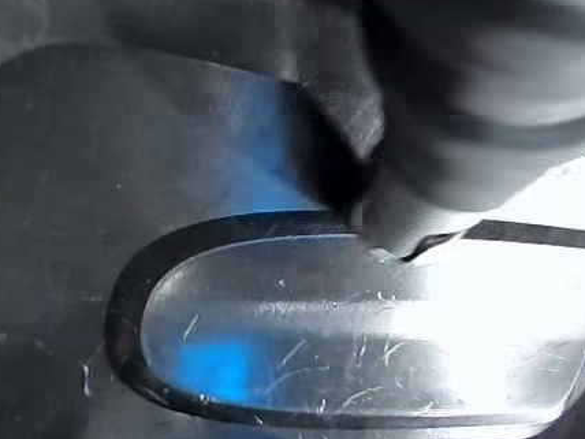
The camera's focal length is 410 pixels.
The surface at x=38, y=203 sits 13 cm from the camera.
The surface at x=243, y=189 sits 11 cm from the camera.
The distance between the lens and the surface at x=107, y=149 is 11 cm.
Straight-line distance, the surface at x=38, y=203 to the surface at x=125, y=19: 6 cm.
